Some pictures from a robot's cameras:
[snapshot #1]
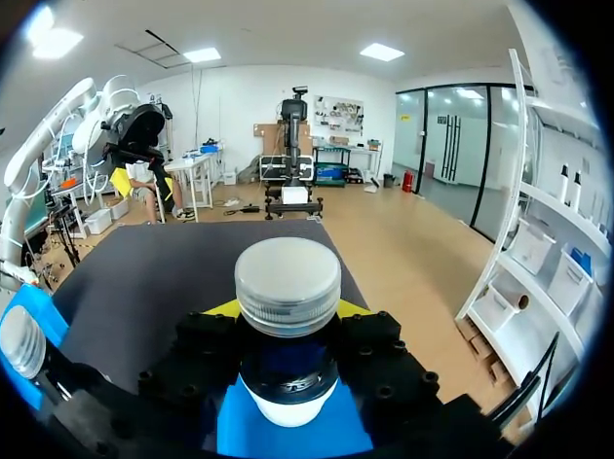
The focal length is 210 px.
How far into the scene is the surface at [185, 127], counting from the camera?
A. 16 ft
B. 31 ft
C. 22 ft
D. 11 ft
D.
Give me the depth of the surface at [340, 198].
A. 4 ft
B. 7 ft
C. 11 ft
C.
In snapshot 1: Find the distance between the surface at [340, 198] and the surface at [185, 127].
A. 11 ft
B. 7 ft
A.
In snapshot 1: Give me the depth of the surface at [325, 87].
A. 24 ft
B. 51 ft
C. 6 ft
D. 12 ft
D.
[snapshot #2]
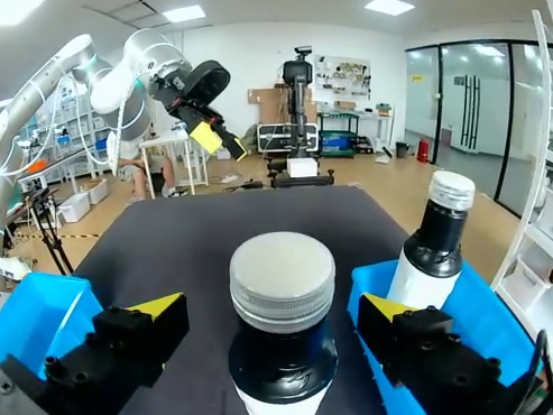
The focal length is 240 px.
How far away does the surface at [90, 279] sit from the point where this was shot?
1 ft.
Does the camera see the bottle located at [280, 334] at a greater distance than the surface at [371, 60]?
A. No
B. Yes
A.
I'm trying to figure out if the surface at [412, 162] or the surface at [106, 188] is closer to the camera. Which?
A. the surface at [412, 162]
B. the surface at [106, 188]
B.
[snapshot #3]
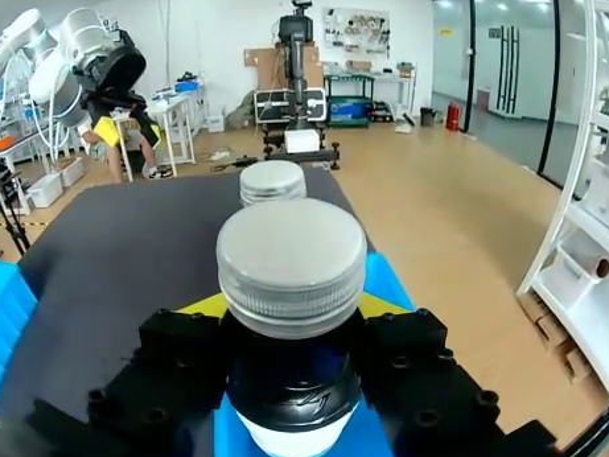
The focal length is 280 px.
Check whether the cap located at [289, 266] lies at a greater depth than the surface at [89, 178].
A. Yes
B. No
B.
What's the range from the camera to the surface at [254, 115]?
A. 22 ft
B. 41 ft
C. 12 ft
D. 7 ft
C.
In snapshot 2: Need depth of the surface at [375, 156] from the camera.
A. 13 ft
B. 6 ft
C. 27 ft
A.
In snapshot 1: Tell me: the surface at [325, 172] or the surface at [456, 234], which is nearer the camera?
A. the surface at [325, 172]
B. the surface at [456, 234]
B.
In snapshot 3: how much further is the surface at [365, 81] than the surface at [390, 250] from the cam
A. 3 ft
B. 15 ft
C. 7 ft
C.
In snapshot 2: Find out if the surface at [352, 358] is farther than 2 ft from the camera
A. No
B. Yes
A.
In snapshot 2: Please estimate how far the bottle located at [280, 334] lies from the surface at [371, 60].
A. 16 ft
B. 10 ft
A.
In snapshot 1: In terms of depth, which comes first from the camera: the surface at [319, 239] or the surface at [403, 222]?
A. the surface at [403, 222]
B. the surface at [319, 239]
B.
